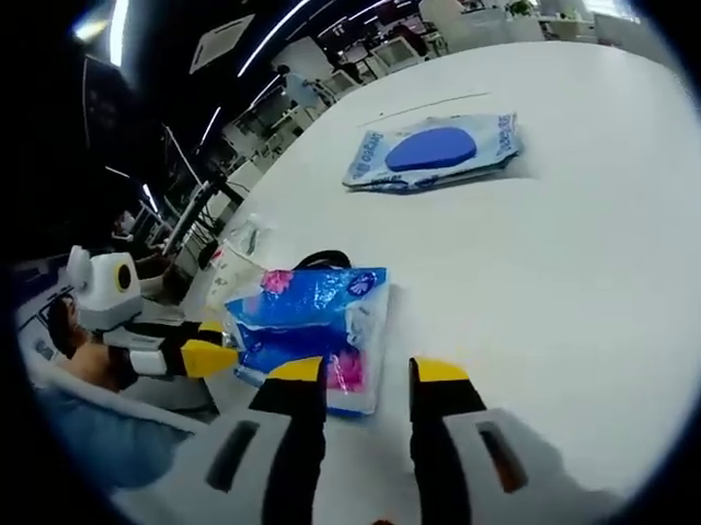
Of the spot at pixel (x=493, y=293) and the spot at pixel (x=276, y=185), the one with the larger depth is the spot at pixel (x=276, y=185).
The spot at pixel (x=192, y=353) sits 12.8cm from the camera.
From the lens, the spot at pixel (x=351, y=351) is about 13.1cm away.
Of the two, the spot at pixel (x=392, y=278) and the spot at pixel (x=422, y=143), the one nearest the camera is the spot at pixel (x=392, y=278).
